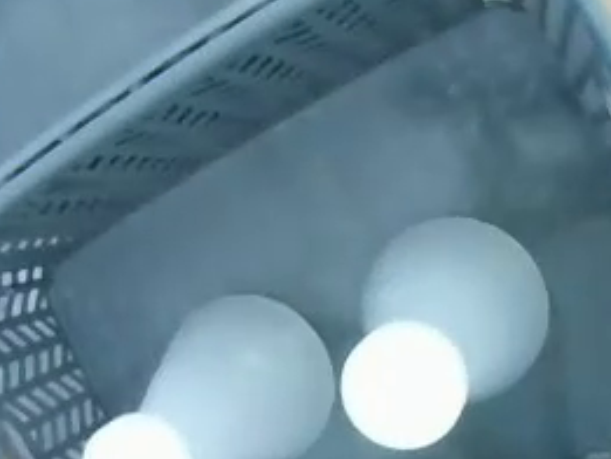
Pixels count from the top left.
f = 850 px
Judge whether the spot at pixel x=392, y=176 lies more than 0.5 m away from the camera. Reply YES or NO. NO
